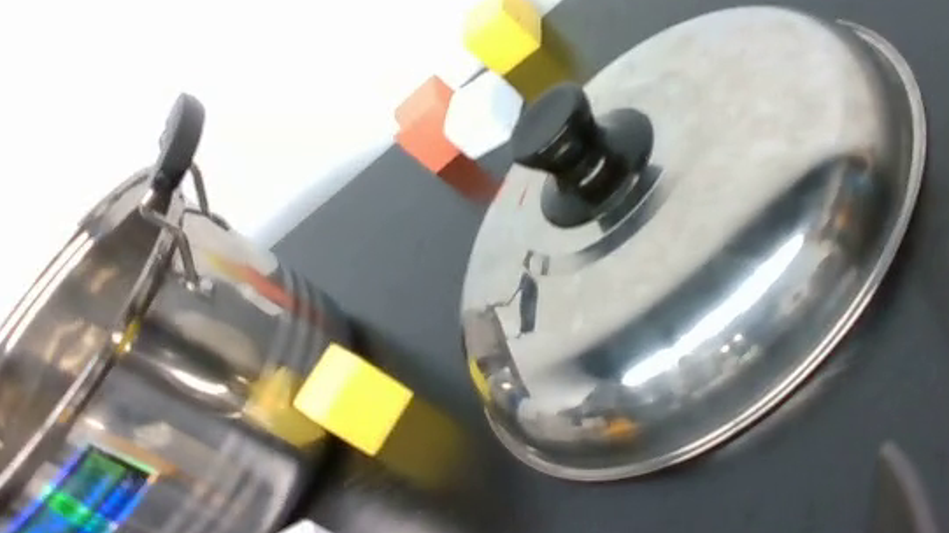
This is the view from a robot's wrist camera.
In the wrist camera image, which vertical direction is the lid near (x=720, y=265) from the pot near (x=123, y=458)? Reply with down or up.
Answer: up
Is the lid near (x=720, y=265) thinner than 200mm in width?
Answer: Yes
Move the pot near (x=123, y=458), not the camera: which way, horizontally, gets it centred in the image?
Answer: right
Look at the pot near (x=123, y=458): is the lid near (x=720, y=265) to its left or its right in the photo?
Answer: right
